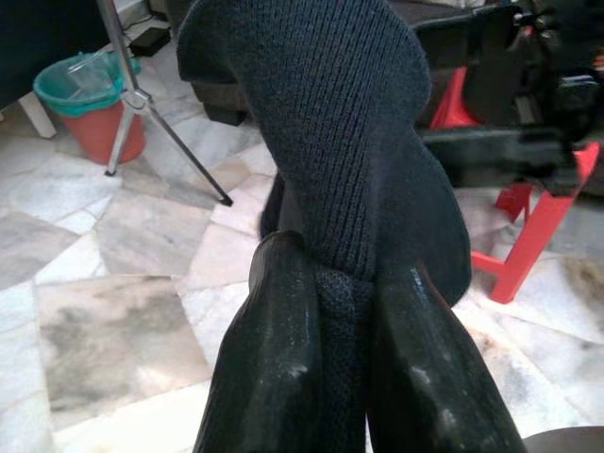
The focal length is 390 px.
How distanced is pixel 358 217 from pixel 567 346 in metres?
1.073

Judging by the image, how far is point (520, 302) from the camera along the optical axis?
0.974 meters

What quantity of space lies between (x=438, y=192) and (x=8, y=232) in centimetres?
127.5

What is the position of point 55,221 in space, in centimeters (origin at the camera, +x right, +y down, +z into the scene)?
(-71.2, -1.0, 108.7)

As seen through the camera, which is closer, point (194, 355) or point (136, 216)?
point (194, 355)

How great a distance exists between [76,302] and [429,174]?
3.373ft

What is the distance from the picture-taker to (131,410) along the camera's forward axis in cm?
78.2

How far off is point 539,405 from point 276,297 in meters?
0.981

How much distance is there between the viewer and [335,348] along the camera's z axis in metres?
0.069

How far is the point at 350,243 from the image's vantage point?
0.072 meters

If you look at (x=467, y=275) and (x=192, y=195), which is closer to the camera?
(x=467, y=275)

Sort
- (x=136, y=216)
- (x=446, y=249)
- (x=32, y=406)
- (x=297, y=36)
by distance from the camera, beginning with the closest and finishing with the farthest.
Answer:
(x=297, y=36) → (x=446, y=249) → (x=32, y=406) → (x=136, y=216)

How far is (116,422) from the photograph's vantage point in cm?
76.8

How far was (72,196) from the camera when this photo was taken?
1147 millimetres

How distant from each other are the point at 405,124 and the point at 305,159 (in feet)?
0.084

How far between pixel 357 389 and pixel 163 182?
1222mm

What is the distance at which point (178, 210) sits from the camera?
112.1 cm

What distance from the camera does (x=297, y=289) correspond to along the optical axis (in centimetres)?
6.6

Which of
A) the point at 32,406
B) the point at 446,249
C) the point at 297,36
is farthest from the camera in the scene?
the point at 32,406

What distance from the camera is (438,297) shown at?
0.217 ft

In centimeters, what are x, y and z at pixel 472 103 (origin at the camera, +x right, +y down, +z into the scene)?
(32.8, -23.7, 74.2)

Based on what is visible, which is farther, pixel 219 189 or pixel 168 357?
pixel 219 189

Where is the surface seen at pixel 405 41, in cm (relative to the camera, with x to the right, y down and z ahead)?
(2.0, -3.7, 7.6)
